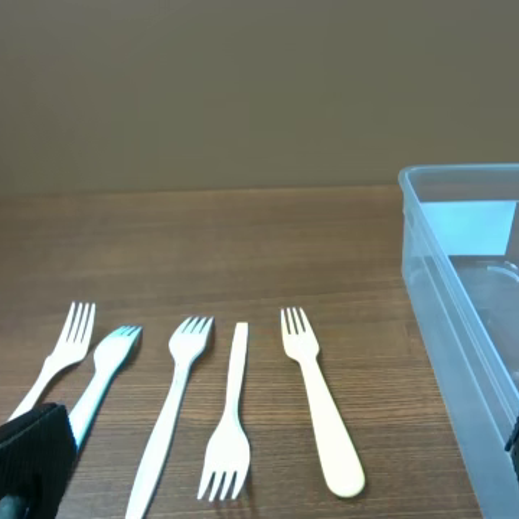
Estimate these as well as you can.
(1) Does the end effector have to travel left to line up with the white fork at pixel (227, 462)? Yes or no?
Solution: yes
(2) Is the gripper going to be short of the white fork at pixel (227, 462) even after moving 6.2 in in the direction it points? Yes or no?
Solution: no
